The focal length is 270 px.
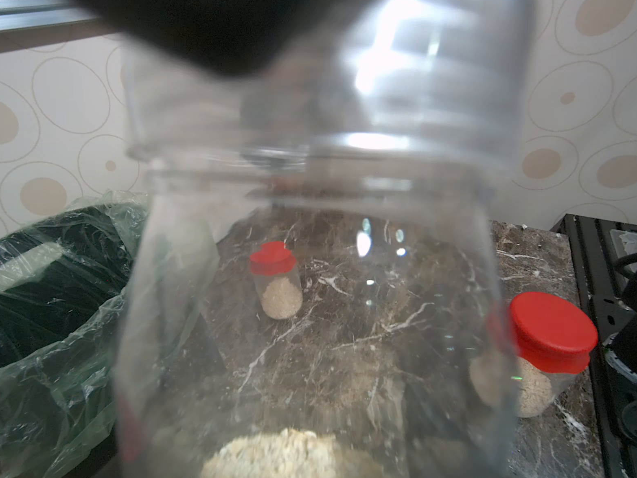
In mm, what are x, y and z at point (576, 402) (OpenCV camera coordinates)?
(299, 178, 339)

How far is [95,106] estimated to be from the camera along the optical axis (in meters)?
0.45

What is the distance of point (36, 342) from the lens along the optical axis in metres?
0.27

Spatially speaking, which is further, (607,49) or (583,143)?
(583,143)

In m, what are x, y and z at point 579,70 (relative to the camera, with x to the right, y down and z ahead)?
(0.428, -0.260, 0.478)

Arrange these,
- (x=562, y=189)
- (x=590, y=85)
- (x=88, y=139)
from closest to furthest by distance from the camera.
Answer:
(x=88, y=139) < (x=590, y=85) < (x=562, y=189)

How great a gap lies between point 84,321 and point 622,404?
62.7 centimetres

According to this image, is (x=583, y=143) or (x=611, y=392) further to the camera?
(x=583, y=143)

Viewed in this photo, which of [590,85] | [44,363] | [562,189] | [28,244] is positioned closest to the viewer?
[44,363]

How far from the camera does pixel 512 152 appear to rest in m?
0.57

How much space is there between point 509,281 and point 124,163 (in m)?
0.73

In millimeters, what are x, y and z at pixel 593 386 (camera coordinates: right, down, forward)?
(330, 166, 351)

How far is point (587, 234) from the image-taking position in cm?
54.6

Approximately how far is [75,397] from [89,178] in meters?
0.45

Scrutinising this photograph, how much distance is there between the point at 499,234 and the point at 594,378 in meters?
0.27

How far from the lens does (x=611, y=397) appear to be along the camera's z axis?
335mm

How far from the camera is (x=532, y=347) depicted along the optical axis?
0.27 metres

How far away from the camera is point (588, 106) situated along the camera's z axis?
1.628ft

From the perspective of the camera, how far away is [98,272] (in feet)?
0.99

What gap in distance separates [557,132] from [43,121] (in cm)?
87.9

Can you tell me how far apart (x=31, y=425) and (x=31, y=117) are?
0.45 m

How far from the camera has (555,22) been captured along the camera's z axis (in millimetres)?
460

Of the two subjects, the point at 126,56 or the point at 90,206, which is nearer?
the point at 90,206
